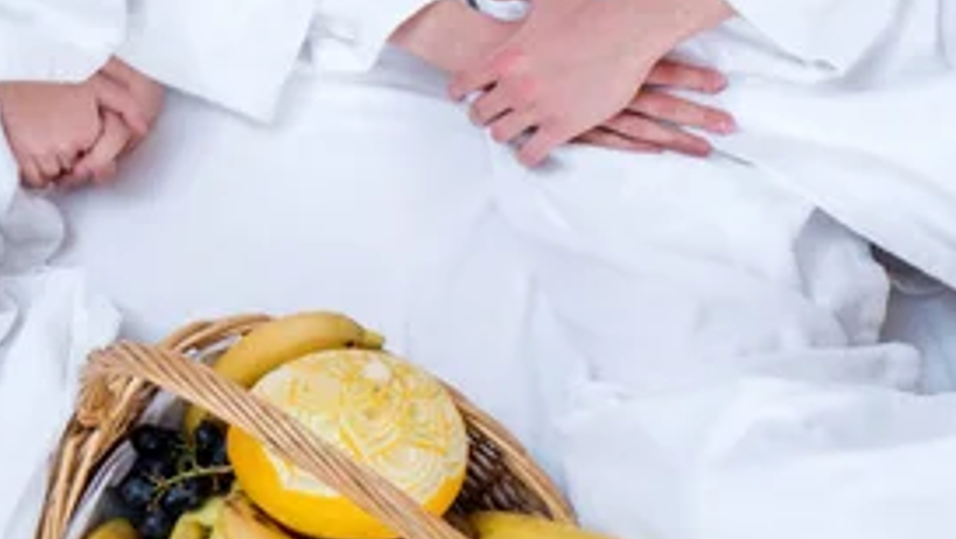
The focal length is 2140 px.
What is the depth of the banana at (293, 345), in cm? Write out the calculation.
Edge pixels: (212, 368), (357, 322)
Physical span ≈ 11.3 cm
Span in pixels = √((357 − 212)² + (368 − 322)²) = 152 px
Depth = focal length × physical span / span in pixels = 2140 × 11.3 / 152 = 159.1 cm
